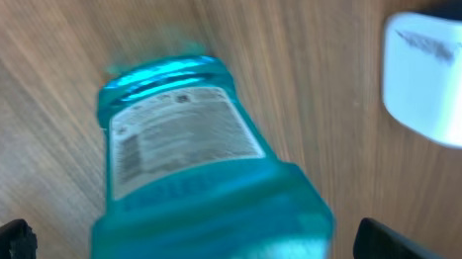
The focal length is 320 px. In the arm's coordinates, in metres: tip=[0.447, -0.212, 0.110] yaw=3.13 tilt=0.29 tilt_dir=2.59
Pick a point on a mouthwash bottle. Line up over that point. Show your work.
Mouthwash bottle: pixel (212, 231)
Where the gripper would land: (181, 203)
Offset right in the picture: about 0.007 m
Offset up in the picture: about -0.001 m
Picture right, in the arm's axes = (cos(yaw), sin(yaw)) = (cos(3.13), sin(3.13)) = (-1.000, 0.012)
Picture up, in the arm's axes = (-sin(yaw), cos(yaw)) = (-0.012, -1.000)
Move = offset right * picture right + offset up * picture up = 0.007 * (-1.000, 0.012) + (-0.001) * (-0.012, -1.000) = (-0.007, 0.001) m
New position = tip + move = (0.447, -0.212) + (-0.007, 0.001) = (0.440, -0.211) m
Length of the move = sqrt((-0.007)^2 + 0.001^2) = 0.007 m
Lined up to begin with (within 0.02 m)? 0.007 < 0.02, so yes
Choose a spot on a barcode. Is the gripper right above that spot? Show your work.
Barcode: pixel (129, 156)
Where the gripper would land: (181, 203)
Offset right in the picture: about -0.015 m
Offset up in the picture: about -0.007 m, after correcting for the viewing angle (in raw pixels, the point is above the landing spot)
Picture right, in the arm's axes = (cos(yaw), sin(yaw)) = (cos(3.13), sin(3.13)) = (-1.000, 0.012)
Picture up, in the arm's axes = (-sin(yaw), cos(yaw)) = (-0.012, -1.000)
Move = offset right * picture right + offset up * picture up = -0.015 * (-1.000, 0.012) + (-0.007) * (-0.012, -1.000) = (0.015, 0.007) m
New position = tip + move = (0.447, -0.212) + (0.015, 0.007) = (0.462, -0.205) m
Length of the move = sqrt(0.015^2 + 0.007^2) = 0.017 m
Lined up (within 0.02 m)? 0.017 < 0.02, so yes
